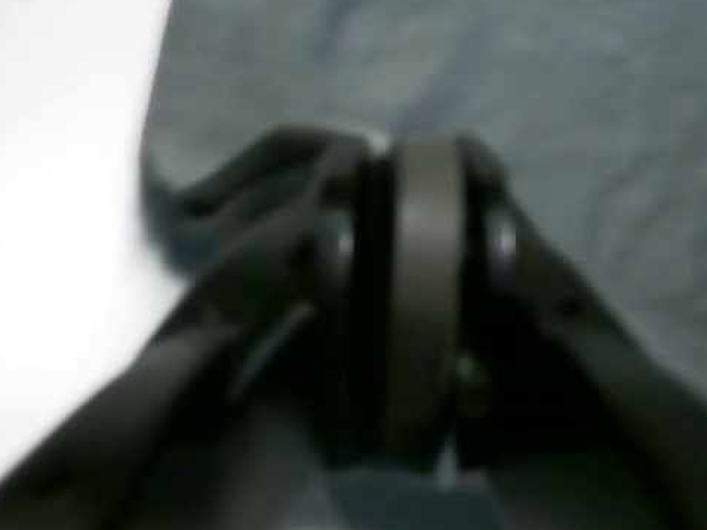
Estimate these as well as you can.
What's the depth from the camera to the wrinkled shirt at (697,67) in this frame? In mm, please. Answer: Roughly 300 mm from the viewpoint.
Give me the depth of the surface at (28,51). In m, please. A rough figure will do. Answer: 0.21 m or so.
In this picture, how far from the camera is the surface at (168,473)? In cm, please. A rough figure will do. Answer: The depth is 7 cm.
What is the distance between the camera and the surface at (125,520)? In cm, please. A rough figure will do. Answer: 6 cm.
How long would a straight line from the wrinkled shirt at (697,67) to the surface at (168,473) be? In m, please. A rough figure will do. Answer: Best guess: 0.29 m.
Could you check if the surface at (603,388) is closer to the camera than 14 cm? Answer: yes
